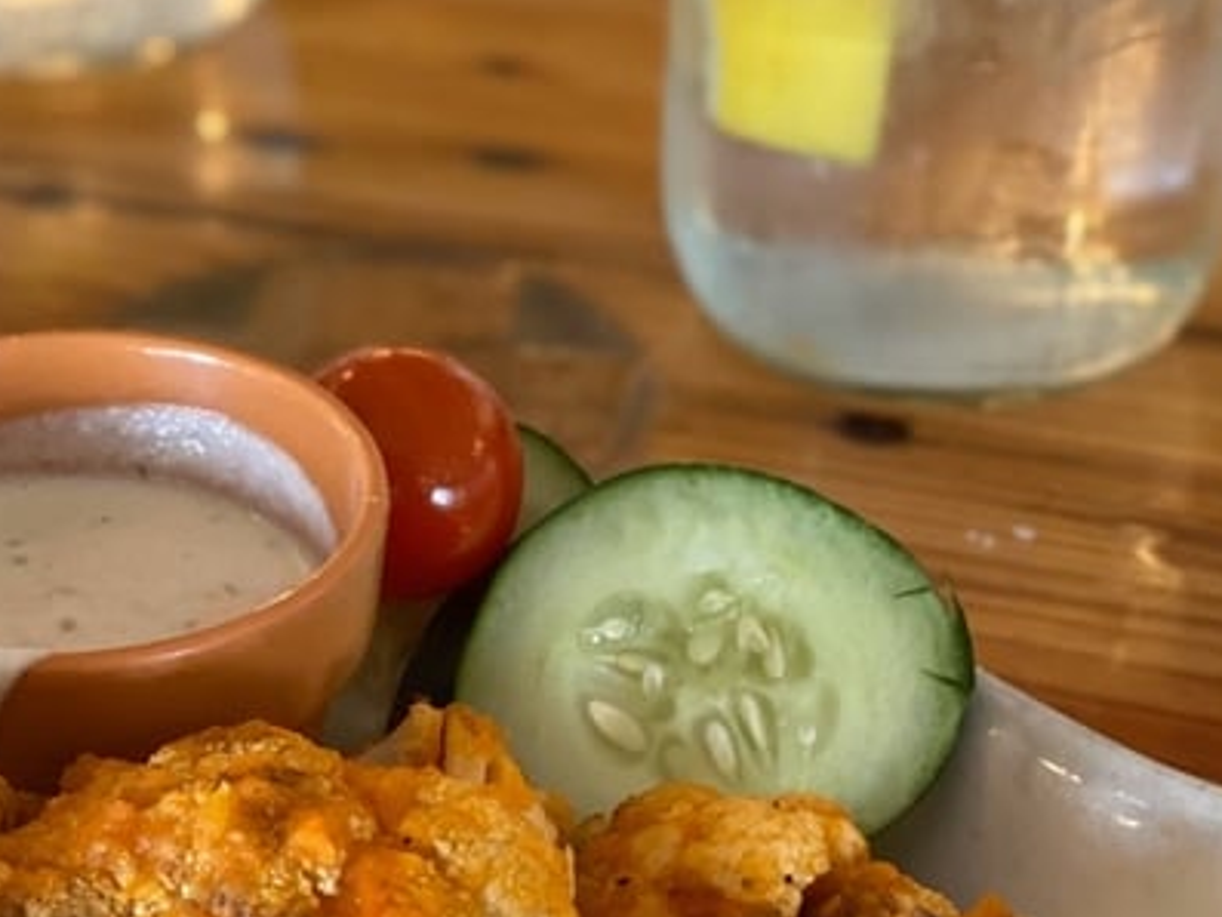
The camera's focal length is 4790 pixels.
**Which of these two is further from the camera: pixel <1155, 564>, pixel <217, 189>?**
Pixel <217, 189>

**Pixel <447, 176> and the cucumber slice at pixel <721, 644>: which of them is farther from the lens?**
Pixel <447, 176>

**What distance is pixel <149, 570> from the camera at?**
49.6 cm

